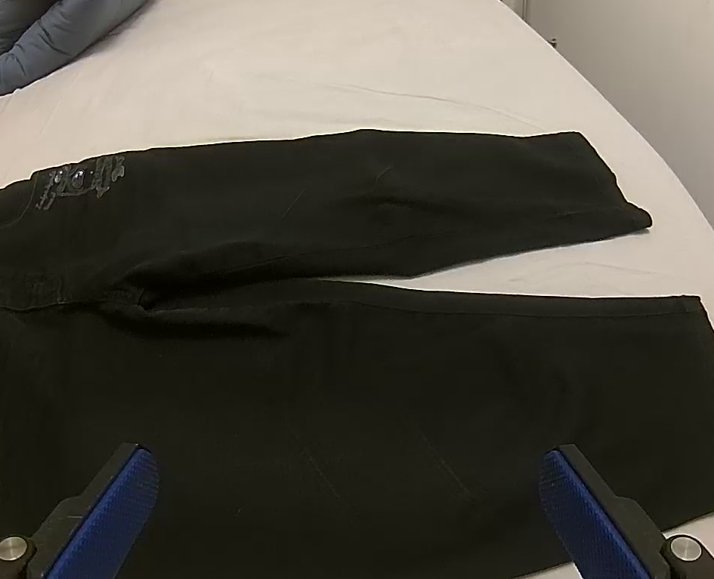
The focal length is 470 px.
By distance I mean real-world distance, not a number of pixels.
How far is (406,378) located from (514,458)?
110mm

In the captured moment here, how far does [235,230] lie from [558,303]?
336mm

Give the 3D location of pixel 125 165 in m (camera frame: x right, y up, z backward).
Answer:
(-0.320, 0.178, -0.569)

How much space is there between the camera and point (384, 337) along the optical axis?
39.4 cm

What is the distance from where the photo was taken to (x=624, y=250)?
470 millimetres

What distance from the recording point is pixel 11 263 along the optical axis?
449mm

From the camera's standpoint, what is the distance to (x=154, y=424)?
0.33 meters

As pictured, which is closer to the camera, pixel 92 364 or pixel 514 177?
pixel 92 364

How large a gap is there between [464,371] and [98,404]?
1.026ft

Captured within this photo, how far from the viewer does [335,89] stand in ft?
2.43

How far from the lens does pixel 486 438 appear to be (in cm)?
33.5

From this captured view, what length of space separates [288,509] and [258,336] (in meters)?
0.15

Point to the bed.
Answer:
(332, 54)

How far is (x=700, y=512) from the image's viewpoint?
28.0 centimetres

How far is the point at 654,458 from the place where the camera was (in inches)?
12.47

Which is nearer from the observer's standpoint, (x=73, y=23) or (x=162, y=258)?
(x=162, y=258)

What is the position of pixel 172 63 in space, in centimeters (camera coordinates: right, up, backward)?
(-42.1, 53.4, -91.9)

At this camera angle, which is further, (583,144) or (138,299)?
(583,144)
